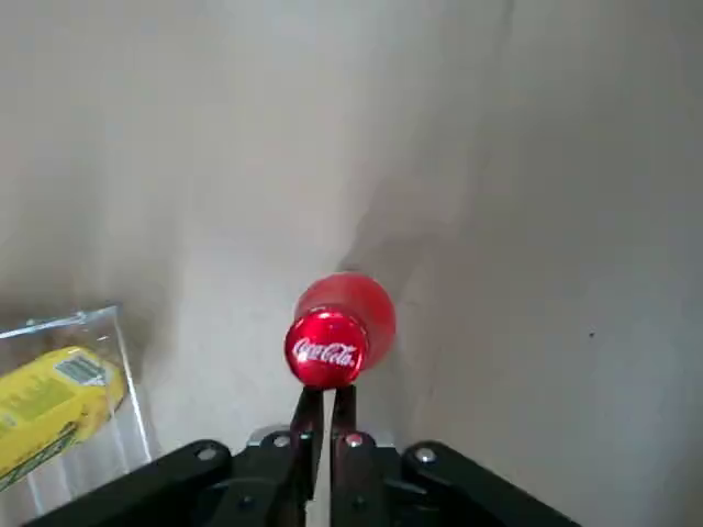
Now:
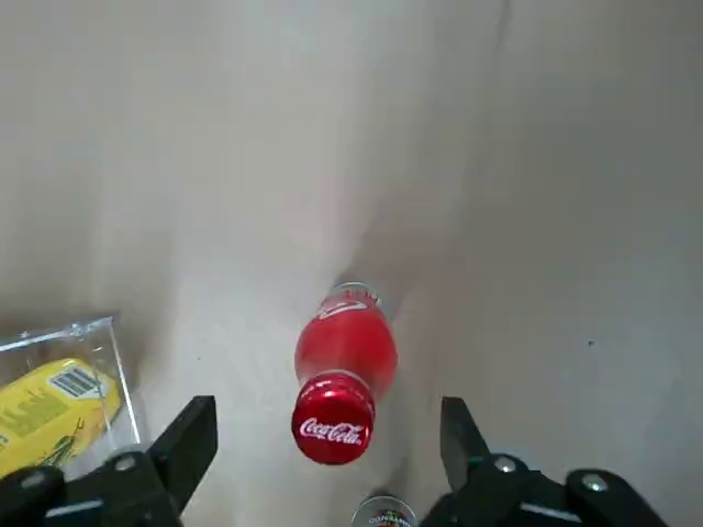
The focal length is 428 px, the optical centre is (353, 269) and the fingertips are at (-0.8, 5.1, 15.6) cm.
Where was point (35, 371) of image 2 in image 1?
[41, 358]
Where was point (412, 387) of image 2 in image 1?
[411, 376]
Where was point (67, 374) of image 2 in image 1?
[72, 362]
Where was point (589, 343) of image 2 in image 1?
[588, 335]
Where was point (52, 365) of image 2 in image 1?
[57, 352]
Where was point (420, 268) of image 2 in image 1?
[420, 258]
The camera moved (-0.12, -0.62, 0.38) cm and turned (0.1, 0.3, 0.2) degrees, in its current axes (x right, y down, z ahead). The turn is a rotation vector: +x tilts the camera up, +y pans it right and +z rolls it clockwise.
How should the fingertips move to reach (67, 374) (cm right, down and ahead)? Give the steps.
Match in image 1: (72, 362)
Lens distortion: small
With the camera's turn undone = (72, 362) rotated by (-0.1, -0.3, -0.2) degrees = (69, 364)
Parallax in y = 364 - 374 = -10 px
Pixels from centre = 364 - 269 = 95 px
Depth = (focal length * move down - pixels from centre * move ahead) / parallax = (428 * (-0.62) - 95 * 0.38) / (-10) = (-265.36 - 36.1) / (-10) = -301.46 / (-10) = 30.1 cm
Right of the camera ~ -20.4 cm
Down from the camera ~ 7.5 cm
From the fingertips = (right, down, depth) - fingertips = (-20.4, 7.5, 30.1) - (-0.8, 5.1, 15.6) = (-19.6, 2.4, 14.5) cm
Would closing now pinch that exact spot? no
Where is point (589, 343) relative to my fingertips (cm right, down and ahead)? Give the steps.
Match in image 1: (588, 335)
Lens distortion: small
With the camera's turn undone = (588, 335) rotated by (-0.1, -0.3, -0.2) degrees = (585, 335)
Parallax in y = 335 - 343 = -8 px, too small to triangulate
Depth ~ 31.9 cm
Right of the camera ~ 17.8 cm
Down from the camera ~ 5.5 cm
From the fingertips = (right, down, depth) - fingertips = (17.8, 5.5, 31.9) - (-0.8, 5.1, 15.6) = (18.6, 0.4, 16.3) cm
Would closing now pinch that exact spot? no
